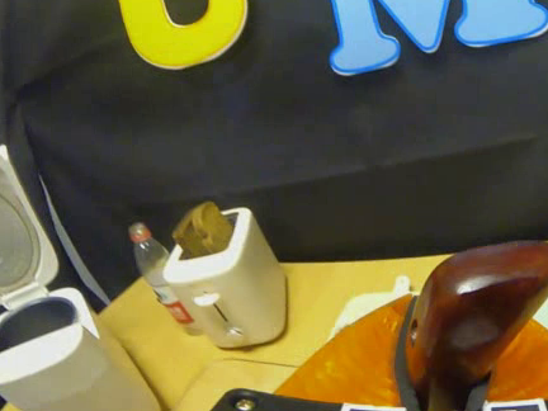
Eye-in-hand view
A straight line from the spot at 386,259 to the dark wooden spoon at 477,308 would be 68.3 centimetres long.
In this image, the depth of the dark wooden spoon at 477,308 is roughly 7.4 centimetres.
Seen from the camera, the spot at 392,289 lies at a depth of 62.4 centimetres.
